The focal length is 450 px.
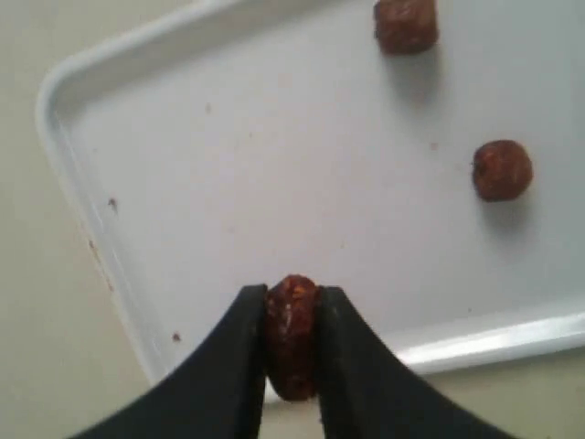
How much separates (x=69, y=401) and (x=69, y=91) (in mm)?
194

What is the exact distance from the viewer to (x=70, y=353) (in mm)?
279

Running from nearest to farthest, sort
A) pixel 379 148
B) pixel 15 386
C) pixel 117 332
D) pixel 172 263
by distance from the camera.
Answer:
pixel 379 148
pixel 172 263
pixel 117 332
pixel 15 386

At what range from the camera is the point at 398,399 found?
0.069 meters

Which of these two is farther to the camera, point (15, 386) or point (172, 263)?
point (15, 386)

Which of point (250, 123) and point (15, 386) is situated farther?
point (15, 386)

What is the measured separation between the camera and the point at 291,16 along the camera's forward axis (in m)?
0.200

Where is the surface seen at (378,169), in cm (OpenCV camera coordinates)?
(4.1, -1.4, 21.0)

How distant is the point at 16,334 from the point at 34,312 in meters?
0.023

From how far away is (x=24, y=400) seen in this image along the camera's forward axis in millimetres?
297

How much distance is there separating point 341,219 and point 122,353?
0.158 metres

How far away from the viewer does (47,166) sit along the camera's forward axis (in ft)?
0.814

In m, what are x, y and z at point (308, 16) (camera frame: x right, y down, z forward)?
(0.008, -0.080, 0.199)

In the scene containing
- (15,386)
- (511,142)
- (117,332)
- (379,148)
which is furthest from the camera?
(15,386)

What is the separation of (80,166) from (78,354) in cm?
11.9

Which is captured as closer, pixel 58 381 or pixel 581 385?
pixel 581 385

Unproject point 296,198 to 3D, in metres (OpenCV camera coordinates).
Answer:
(0.003, 0.000, 0.223)

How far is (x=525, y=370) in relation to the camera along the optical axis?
8.78 inches

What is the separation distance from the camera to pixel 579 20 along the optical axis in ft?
0.585

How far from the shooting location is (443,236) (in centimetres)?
21.3

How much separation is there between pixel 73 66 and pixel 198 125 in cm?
6.6

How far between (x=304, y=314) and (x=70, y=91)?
0.609 feet

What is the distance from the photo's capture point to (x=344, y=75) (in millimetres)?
202
